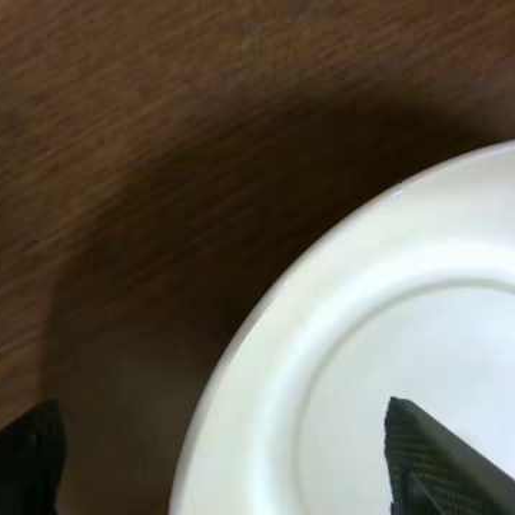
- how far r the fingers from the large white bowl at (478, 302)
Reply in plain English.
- Right now, the large white bowl is 11.1 centimeters from the gripper tips.
